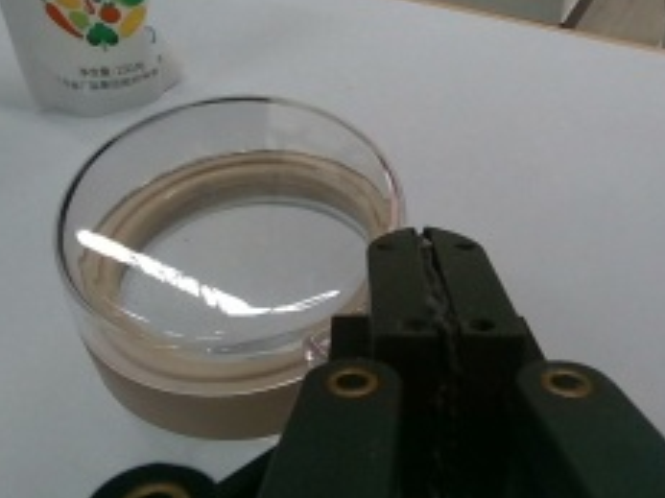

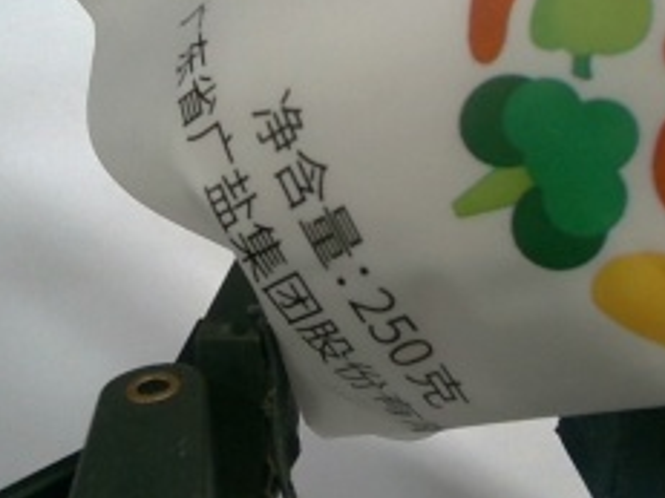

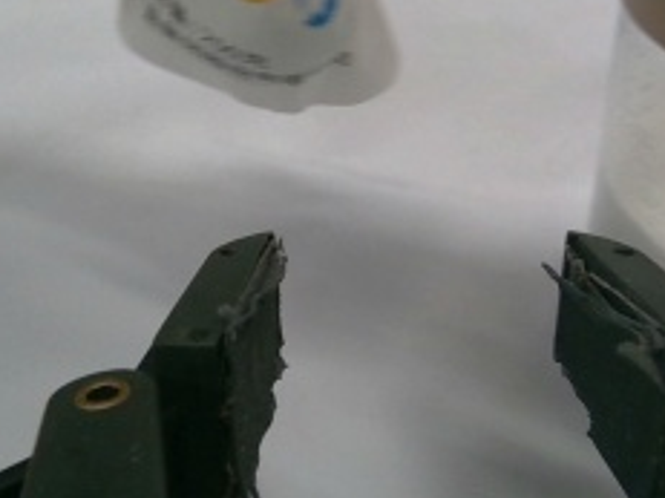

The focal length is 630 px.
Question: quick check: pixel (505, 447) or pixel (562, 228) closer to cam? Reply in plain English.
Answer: pixel (505, 447)

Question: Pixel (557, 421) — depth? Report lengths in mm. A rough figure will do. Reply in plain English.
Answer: It's about 131 mm away.

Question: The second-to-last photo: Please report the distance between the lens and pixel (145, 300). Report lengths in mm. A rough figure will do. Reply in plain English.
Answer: That's 189 mm.

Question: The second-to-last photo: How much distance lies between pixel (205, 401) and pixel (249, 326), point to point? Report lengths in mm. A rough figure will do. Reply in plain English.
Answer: Around 12 mm, point to point.

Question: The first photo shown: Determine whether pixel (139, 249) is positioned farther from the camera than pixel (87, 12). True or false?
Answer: false

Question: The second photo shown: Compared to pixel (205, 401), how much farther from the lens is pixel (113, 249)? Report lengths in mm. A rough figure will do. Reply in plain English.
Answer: My estimate is 134 mm.

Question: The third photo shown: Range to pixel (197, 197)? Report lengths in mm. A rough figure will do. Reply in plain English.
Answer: Roughly 207 mm from the viewpoint.

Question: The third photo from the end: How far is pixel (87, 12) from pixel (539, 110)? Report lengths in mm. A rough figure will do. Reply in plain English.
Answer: About 251 mm.

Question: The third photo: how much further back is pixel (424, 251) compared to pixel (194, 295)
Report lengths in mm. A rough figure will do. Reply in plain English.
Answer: About 89 mm.

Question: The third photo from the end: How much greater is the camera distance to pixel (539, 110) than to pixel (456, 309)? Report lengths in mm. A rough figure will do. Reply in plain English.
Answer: 261 mm behind.

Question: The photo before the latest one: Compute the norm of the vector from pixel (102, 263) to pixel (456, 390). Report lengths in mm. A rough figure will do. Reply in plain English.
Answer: ~156 mm

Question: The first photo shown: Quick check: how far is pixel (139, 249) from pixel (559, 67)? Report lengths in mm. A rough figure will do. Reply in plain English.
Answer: Looks like 312 mm.

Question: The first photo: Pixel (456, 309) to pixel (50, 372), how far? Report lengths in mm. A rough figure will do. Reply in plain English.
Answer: Approximately 205 mm.

